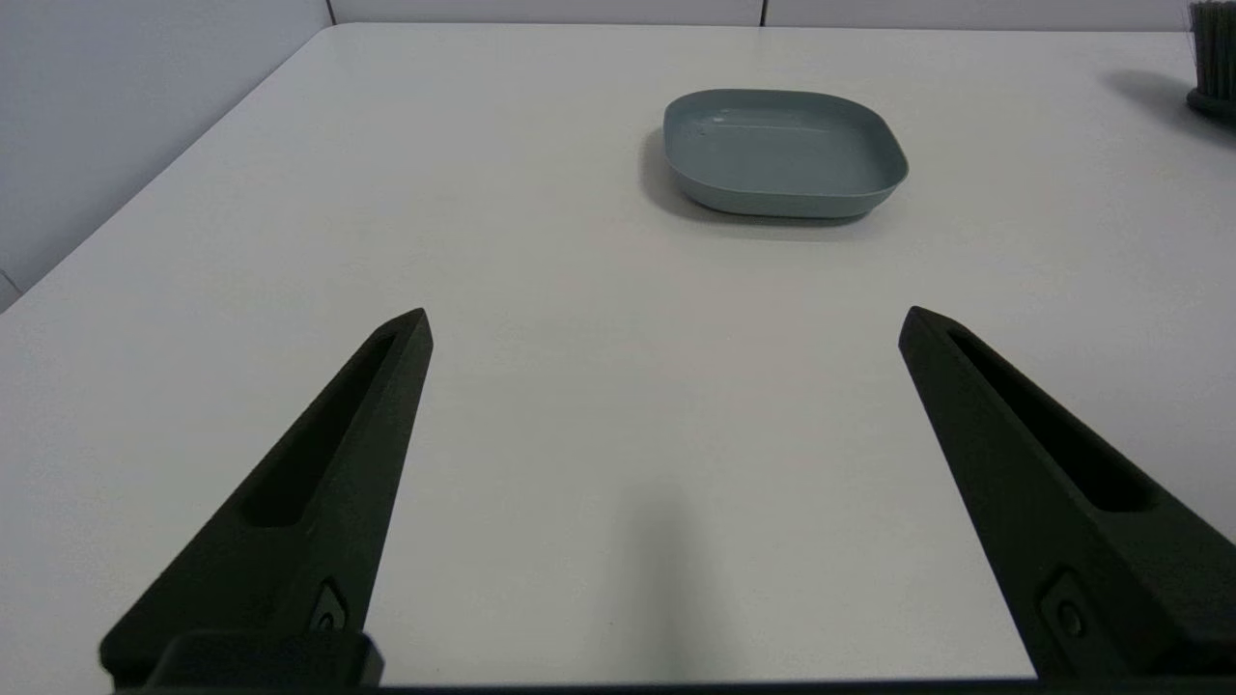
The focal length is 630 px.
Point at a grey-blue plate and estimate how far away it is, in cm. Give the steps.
Location: (778, 152)
Edges: (665, 148), (904, 159)
Size in pixels = √((904 − 665)² + (159 − 148)²) = 239 px
Real size ≈ 13.9 cm
Distance from the camera = focal length × real size / size in pixels = 630 × 13.9 / 239 = 36.6 cm
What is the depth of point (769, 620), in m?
0.181
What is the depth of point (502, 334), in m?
0.273
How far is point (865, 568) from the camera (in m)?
0.193
